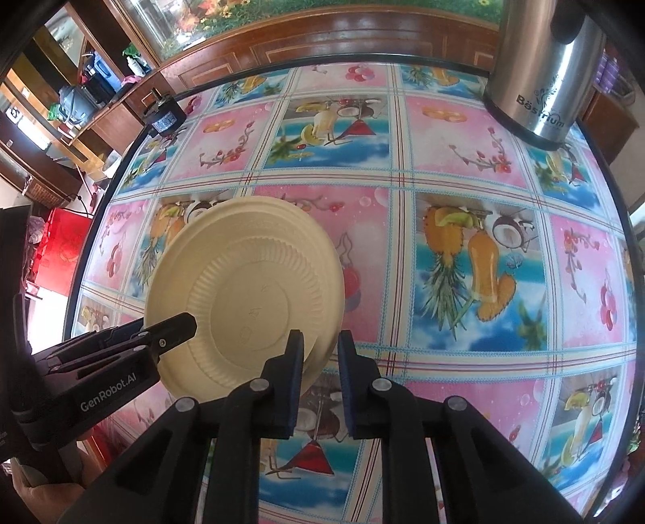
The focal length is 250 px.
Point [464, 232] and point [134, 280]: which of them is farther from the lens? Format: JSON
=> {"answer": "point [134, 280]"}
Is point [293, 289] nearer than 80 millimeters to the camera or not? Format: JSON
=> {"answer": false}
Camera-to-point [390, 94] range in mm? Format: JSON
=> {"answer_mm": 231}
